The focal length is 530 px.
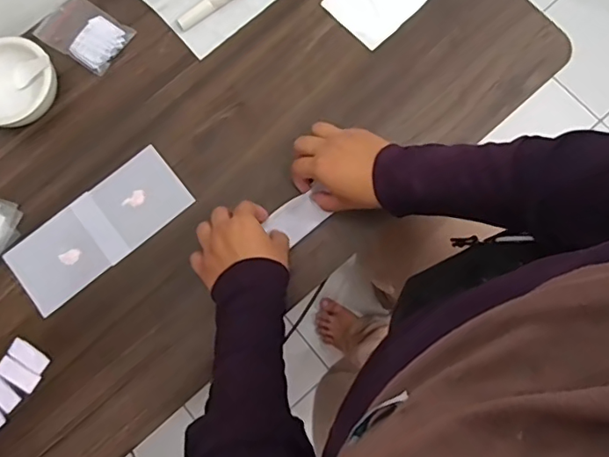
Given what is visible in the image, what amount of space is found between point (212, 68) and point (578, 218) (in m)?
0.411

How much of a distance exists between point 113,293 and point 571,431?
47.0 cm

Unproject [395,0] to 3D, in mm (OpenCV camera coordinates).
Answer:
(106, -264, 581)

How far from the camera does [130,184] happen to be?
0.575 metres

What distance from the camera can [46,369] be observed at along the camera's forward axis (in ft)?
1.811

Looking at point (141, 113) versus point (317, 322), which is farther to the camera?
point (317, 322)

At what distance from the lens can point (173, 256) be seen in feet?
1.834

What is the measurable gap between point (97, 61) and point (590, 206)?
0.518m

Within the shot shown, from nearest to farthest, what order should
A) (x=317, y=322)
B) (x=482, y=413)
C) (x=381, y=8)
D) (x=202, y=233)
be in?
(x=482, y=413) < (x=202, y=233) < (x=381, y=8) < (x=317, y=322)

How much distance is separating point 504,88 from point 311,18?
0.230 meters

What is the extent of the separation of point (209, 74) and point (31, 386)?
14.78 inches

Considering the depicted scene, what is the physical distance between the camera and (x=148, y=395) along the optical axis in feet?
1.781

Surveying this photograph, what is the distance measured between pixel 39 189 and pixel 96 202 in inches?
2.59

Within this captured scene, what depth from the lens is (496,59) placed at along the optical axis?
57.0cm

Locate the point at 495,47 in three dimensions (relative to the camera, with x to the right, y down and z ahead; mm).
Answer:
(215, -206, 574)

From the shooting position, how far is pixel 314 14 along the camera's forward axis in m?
0.587

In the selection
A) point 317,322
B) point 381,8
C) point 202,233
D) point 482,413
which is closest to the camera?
point 482,413

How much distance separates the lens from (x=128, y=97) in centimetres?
58.7

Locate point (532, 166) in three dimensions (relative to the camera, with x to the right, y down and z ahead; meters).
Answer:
(0.167, -0.047, 0.386)

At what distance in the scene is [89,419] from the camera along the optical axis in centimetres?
54.8

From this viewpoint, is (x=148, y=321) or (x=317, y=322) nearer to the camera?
(x=148, y=321)

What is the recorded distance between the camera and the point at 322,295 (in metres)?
1.289

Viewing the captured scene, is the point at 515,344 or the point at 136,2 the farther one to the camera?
the point at 136,2
